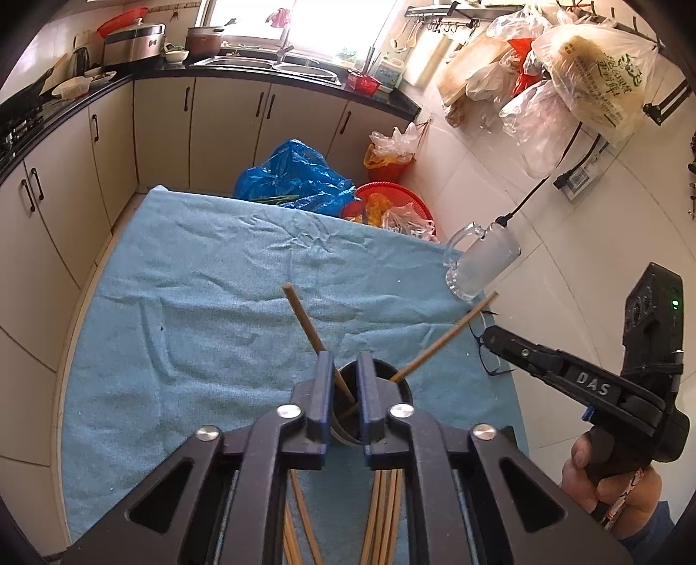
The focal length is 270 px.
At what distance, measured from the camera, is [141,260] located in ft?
0.972

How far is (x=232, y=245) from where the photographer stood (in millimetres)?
371

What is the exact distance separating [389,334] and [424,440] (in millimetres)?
327

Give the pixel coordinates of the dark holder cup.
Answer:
(352, 420)

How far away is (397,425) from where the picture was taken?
70 mm

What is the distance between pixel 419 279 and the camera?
482 millimetres

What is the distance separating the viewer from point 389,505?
23.5cm

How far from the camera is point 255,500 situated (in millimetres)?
40

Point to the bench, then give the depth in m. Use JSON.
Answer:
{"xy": [217, 278], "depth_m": 0.333}

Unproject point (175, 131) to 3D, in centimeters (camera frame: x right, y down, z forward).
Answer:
(-85.0, -78.9, 95.9)

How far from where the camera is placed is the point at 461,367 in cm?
40.0

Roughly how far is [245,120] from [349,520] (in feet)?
4.609

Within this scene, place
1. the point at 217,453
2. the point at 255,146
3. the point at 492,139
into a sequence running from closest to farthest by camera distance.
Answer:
the point at 217,453 < the point at 492,139 < the point at 255,146

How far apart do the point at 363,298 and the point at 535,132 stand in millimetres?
572

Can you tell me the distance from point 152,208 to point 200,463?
17.82 inches

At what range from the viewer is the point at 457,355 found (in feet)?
1.347

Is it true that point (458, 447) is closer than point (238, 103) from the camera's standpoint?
Yes

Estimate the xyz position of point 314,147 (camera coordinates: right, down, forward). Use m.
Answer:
(-0.159, -0.714, 1.201)

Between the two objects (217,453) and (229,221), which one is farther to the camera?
(229,221)
